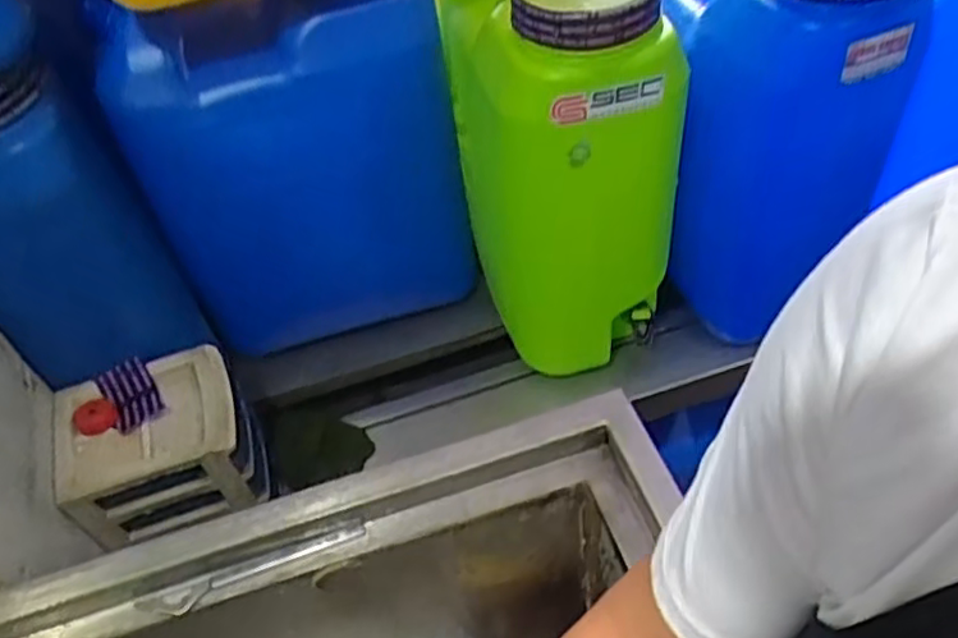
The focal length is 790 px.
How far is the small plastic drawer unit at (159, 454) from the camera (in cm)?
78.3
